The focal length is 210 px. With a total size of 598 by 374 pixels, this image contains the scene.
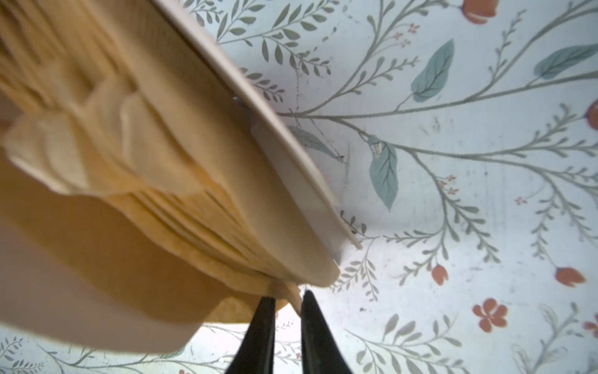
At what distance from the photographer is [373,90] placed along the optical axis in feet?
0.387

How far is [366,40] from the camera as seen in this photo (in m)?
0.117

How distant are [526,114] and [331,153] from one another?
9.6cm

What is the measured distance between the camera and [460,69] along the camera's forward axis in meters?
0.108

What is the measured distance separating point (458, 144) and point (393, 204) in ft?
0.144

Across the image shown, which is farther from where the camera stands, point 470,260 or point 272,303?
point 470,260

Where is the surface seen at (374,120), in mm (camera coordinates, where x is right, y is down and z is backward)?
(49, -33, -119)

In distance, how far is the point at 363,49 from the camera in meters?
0.117

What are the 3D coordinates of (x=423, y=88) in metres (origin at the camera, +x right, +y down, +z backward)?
(0.073, -0.047, -0.112)

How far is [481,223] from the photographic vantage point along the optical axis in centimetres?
11.1

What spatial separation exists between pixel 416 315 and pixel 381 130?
0.336ft

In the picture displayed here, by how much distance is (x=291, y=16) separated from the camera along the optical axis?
0.124m

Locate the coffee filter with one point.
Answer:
(233,308)

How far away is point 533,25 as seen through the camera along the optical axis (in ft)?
0.330

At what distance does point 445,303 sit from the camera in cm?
11.8

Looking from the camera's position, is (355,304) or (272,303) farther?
(355,304)

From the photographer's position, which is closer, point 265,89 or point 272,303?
point 272,303

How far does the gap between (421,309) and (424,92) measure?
4.50 inches
